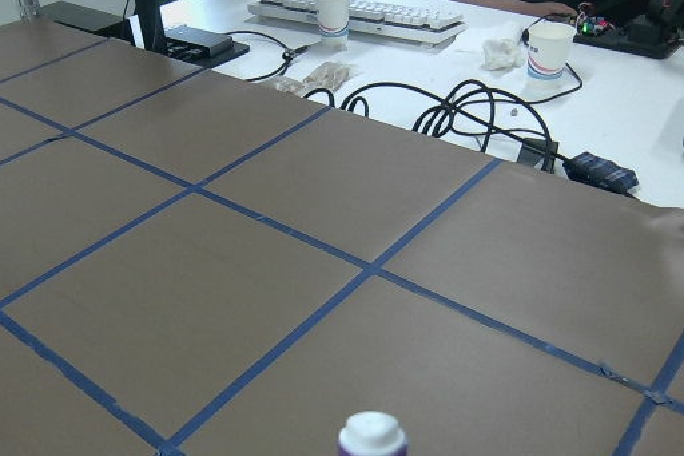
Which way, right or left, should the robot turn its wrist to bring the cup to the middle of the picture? Right
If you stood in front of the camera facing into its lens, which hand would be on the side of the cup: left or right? Left
